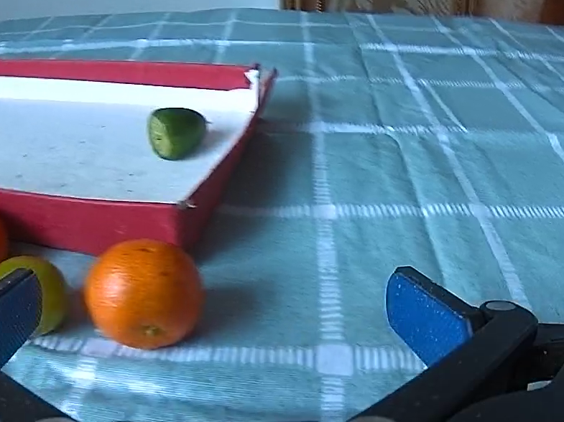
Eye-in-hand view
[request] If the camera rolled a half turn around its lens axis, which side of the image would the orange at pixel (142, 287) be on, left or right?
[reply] Right
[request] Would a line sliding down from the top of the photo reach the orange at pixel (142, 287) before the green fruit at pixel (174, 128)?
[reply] No
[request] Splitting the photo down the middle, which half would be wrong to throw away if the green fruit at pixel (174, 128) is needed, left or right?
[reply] Left
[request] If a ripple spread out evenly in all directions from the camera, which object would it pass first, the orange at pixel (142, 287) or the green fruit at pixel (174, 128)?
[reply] The orange
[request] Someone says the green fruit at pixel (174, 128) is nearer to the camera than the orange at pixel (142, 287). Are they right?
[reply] No
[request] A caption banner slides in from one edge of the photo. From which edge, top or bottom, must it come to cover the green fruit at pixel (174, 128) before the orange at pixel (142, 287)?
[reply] Top
